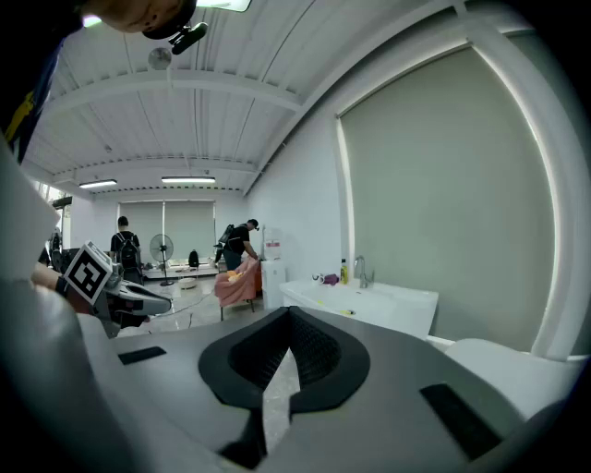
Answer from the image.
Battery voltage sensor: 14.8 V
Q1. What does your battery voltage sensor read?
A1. 14.8 V

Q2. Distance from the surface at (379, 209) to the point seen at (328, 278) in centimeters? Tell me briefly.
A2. Straight line: 74.7 cm.

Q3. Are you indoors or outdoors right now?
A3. Indoors, in a white-walled room.

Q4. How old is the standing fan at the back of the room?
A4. I can't tell the fan's age from what I see.

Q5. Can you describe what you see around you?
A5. I see a bright room with white walls, a ribbed white ceiling and covered windows, with my gripper in the foreground. On the right there is a white sink with a few small items on its edge. Further back, people in dark clothes are standing, one of them bending over a chair with pink fabric on it.

